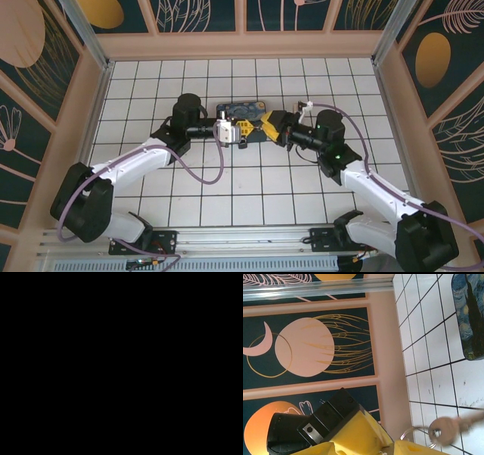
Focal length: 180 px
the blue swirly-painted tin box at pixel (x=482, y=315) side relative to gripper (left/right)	Right
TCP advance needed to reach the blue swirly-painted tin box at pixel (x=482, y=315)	155 mm
